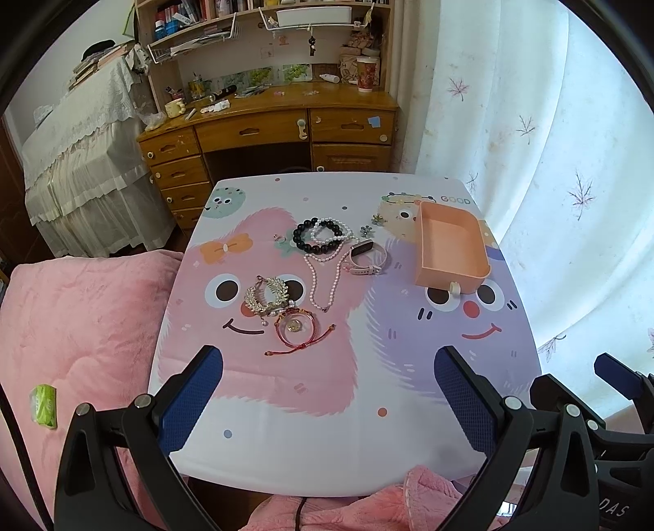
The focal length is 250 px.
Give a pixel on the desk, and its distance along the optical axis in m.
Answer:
(269, 118), 0.830 m

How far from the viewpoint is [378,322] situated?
372 millimetres

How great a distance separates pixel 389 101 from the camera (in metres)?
0.816

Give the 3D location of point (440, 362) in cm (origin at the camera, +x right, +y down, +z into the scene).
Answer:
(5.3, 4.0, 10.5)

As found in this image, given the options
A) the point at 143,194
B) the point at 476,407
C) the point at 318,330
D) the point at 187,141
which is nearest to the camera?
the point at 476,407

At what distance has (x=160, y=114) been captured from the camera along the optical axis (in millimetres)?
805

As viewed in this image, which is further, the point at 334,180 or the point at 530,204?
the point at 334,180

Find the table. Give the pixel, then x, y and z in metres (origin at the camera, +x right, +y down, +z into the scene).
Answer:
(327, 449), at (0.002, 0.223, 0.271)

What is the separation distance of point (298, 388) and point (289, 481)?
0.136 metres

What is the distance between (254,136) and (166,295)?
2.333 feet

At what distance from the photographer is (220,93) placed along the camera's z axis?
0.949 meters

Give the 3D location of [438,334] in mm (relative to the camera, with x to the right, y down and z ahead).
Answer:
(175, 88, 356)

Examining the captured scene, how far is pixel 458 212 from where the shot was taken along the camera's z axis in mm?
458

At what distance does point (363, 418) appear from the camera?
294 mm

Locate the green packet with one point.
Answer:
(43, 404)

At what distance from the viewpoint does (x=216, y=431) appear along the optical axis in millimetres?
281

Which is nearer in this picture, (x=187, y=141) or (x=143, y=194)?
(x=187, y=141)

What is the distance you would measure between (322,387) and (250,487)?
0.183m

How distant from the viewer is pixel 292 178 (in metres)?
0.591

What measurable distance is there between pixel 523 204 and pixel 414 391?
380 mm
